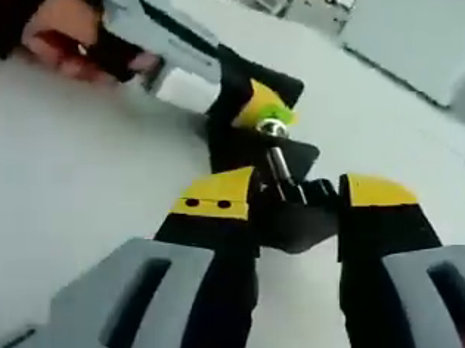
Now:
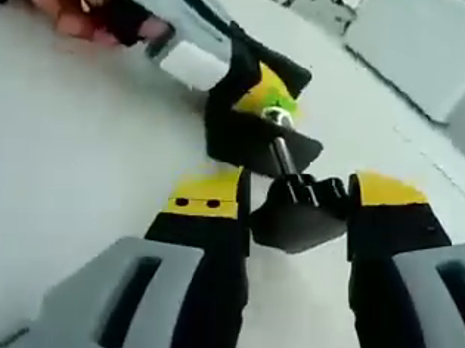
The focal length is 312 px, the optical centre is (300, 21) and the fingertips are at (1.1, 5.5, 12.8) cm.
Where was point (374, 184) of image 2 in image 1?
[364, 185]
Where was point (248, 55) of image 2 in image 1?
[238, 75]
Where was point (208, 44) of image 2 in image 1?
[198, 70]
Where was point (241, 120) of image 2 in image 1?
[240, 134]
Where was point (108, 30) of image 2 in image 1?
[103, 69]
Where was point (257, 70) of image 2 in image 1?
[249, 87]
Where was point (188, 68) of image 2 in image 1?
[182, 95]
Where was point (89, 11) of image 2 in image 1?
[86, 53]
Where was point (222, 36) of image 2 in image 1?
[211, 59]
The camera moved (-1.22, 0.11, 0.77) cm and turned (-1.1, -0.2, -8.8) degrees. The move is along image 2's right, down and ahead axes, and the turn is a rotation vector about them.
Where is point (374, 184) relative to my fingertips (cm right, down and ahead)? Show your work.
In image 1: (364, 185)
Lens distortion: too large to triangulate
Depth by eye ≈ 8.9 cm
Right of the camera ≈ 2.4 cm
Down from the camera ≈ 5.3 cm
From the fingertips = (right, down, depth) - fingertips = (2.4, 5.3, 8.9) - (1.1, 5.5, 12.8) = (1.3, -0.2, -3.9) cm
Between the fingers? maybe
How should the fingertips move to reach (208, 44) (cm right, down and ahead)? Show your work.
In image 1: (198, 70)
Lens distortion: too large to triangulate
Depth by eye ≈ 13.6 cm
Right of the camera = (x - centre x) × depth / focal length = (208 - 300) × 13.6 / 312 = -4.0 cm
Down from the camera = (y - centre y) × depth / focal length = (44 - 21) × 13.6 / 312 = 1.0 cm
From the fingertips = (right, down, depth) - fingertips = (-4.0, 1.0, 13.6) - (1.1, 5.5, 12.8) = (-5.1, -4.5, 0.8) cm
Between the fingers? no
